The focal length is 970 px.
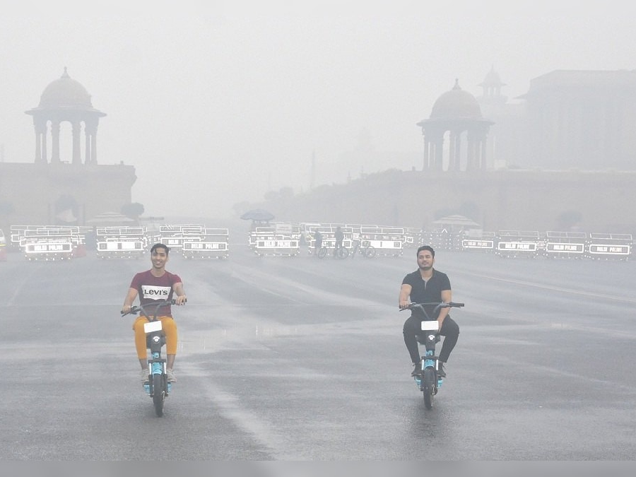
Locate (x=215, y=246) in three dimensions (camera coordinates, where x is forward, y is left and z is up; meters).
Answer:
(49.02, 5.17, -0.43)

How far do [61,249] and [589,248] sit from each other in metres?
30.0

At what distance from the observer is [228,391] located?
1160cm

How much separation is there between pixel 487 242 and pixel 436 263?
22.7 metres

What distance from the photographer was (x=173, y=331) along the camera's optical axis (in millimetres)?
10225

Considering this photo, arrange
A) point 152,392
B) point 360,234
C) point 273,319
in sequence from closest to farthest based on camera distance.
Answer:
1. point 152,392
2. point 273,319
3. point 360,234

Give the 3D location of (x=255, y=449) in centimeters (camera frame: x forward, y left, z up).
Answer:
(832, 54, -181)

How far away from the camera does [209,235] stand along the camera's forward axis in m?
50.2

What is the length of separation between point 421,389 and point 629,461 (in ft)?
9.22

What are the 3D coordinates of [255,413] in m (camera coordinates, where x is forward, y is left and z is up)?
(10.14, 0.65, -1.83)

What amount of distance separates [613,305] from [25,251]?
104 ft

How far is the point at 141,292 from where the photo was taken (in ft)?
34.1

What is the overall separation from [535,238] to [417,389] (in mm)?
49309

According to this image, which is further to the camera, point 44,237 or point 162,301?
point 44,237

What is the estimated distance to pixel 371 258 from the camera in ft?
179

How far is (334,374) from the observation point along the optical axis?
13.1m

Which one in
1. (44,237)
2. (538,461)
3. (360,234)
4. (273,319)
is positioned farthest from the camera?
(360,234)

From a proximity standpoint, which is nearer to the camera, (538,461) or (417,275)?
(538,461)

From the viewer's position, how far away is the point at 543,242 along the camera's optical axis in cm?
6169

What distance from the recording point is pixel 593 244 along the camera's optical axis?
56.8 metres

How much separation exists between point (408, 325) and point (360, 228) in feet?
174

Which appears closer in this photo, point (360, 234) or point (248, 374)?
point (248, 374)

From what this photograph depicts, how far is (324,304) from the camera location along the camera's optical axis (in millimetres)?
25558
